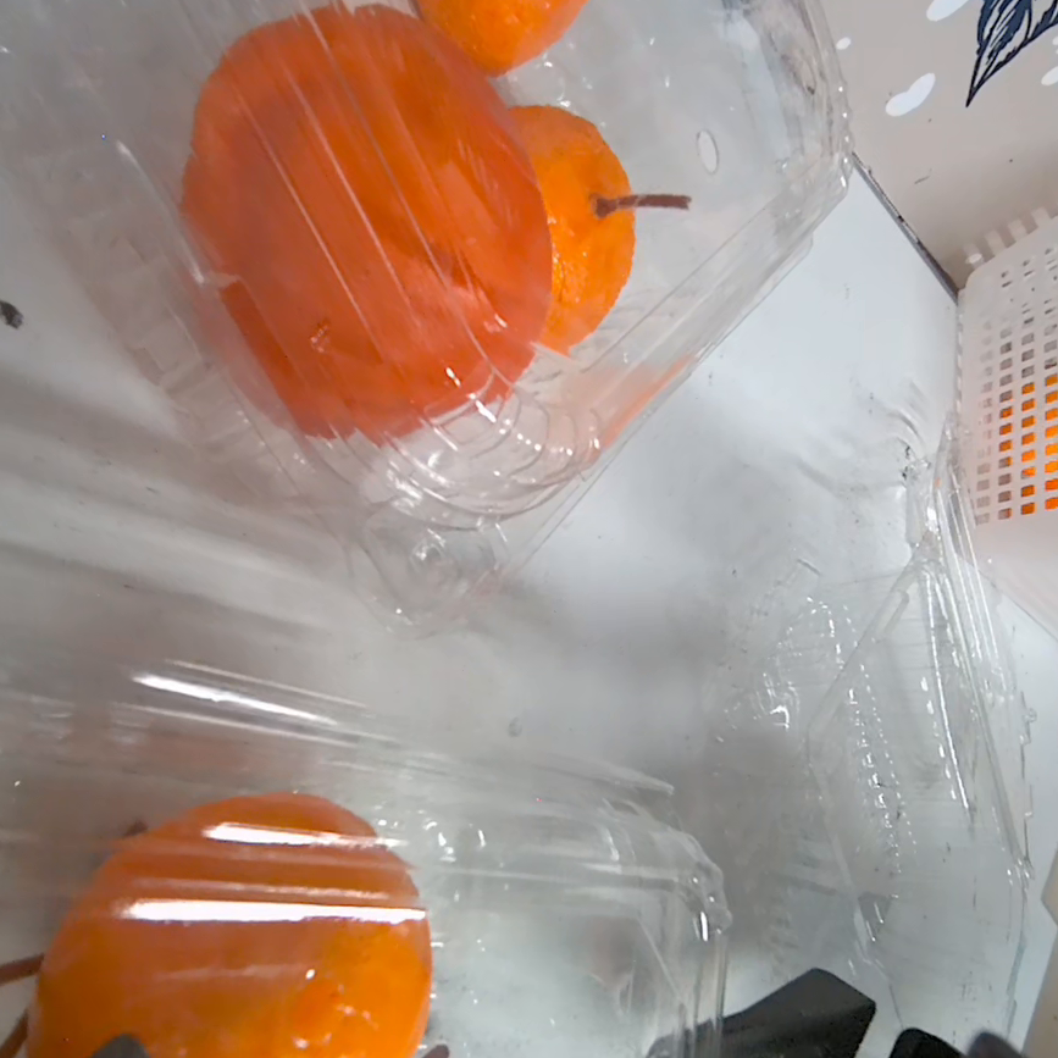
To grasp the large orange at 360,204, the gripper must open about 2.5 inches.
